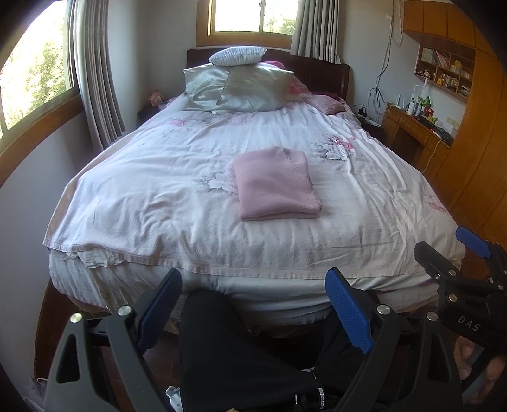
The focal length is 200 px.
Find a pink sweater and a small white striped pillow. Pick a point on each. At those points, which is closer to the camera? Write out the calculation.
Pink sweater: at (275, 183), depth: about 53.4 cm
Small white striped pillow: at (237, 56), depth: about 96.4 cm
Compare the depths: 53.4 < 96.4
Closer to the camera: pink sweater
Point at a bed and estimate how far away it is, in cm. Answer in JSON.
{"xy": [158, 203], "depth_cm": 49.6}
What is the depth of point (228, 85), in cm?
105.2
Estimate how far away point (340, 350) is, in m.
0.341
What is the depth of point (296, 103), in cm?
126.2
